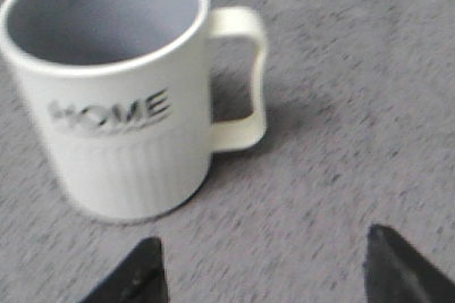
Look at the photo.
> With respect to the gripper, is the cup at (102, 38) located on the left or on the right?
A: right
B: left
B
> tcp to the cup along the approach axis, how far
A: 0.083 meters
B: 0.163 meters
B
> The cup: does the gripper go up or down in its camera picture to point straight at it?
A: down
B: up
B
